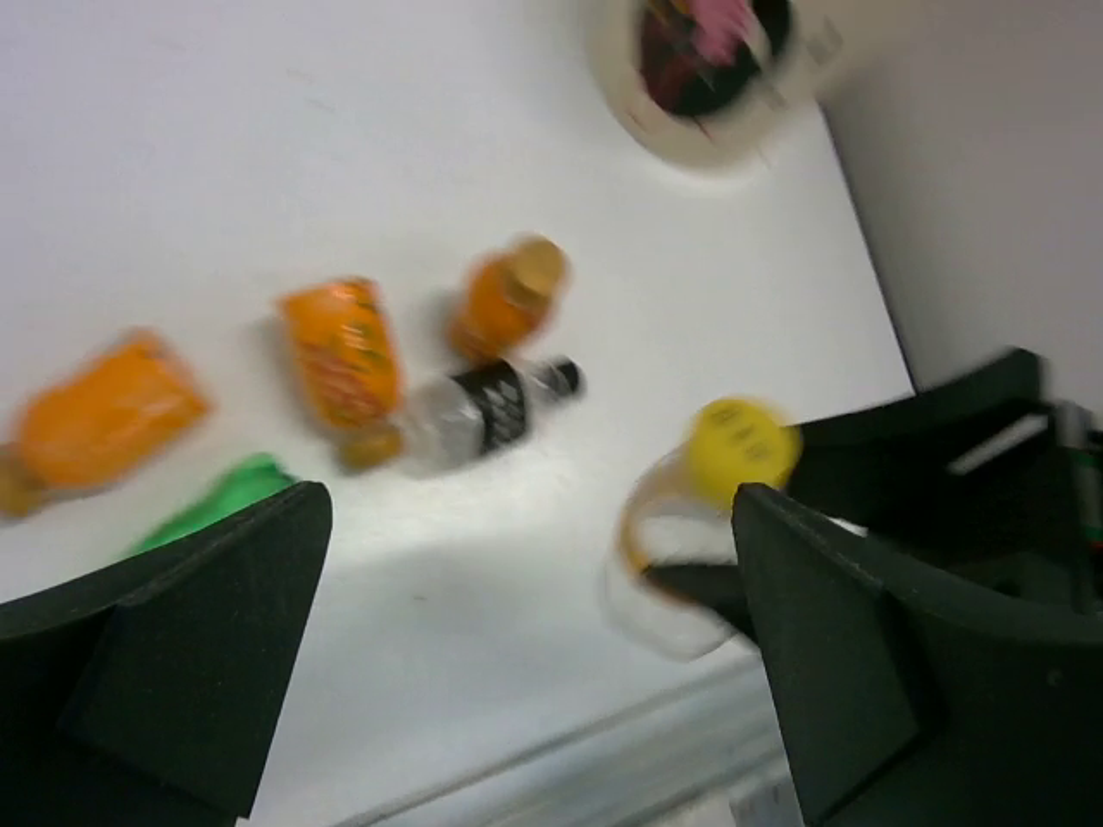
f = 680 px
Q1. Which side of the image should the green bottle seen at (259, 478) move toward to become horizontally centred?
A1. Right

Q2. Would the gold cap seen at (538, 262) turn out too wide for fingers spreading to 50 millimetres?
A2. No

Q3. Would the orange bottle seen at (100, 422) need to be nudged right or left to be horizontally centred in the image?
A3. Right

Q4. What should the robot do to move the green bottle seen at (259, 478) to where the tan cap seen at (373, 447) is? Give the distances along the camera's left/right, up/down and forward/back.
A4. 56 millimetres right, 17 millimetres up, 37 millimetres forward

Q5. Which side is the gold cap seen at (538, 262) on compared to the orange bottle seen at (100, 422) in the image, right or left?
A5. Right

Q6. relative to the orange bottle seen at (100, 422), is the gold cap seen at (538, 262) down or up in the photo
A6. Up

